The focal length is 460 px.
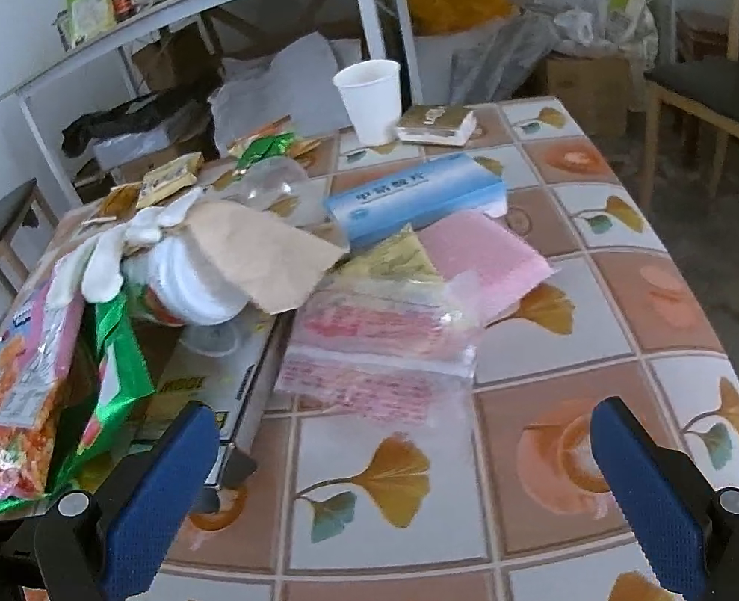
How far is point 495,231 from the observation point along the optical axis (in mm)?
285

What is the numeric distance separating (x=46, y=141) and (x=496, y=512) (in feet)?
5.145

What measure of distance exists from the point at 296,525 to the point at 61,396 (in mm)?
182

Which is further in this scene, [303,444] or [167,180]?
[167,180]

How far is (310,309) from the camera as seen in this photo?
26.4 centimetres

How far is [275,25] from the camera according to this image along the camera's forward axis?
1.680 m

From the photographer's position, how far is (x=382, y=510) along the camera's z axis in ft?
0.665

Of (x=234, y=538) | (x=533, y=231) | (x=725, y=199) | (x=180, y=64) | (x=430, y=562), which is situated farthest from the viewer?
(x=180, y=64)

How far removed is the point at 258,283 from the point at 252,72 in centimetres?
140.8

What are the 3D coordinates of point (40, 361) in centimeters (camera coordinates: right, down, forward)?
(-24.3, 4.7, 27.3)

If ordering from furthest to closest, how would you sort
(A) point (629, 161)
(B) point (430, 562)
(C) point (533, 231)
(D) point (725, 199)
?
1. (A) point (629, 161)
2. (D) point (725, 199)
3. (C) point (533, 231)
4. (B) point (430, 562)

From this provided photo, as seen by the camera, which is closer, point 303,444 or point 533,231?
point 303,444

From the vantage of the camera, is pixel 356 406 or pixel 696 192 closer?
pixel 356 406

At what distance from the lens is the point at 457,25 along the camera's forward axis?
4.713 feet

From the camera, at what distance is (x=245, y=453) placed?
0.217 m

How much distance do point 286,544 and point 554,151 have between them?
409mm

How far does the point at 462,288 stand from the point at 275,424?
131 millimetres

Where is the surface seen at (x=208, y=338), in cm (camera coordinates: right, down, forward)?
(-10.1, 2.4, 27.5)

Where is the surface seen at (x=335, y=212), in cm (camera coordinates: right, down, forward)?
(-2.7, -6.7, 34.8)

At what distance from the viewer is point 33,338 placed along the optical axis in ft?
0.984

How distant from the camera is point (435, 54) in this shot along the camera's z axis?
1427 mm

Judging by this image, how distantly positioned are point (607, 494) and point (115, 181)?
2041mm

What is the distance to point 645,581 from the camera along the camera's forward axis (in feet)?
0.461
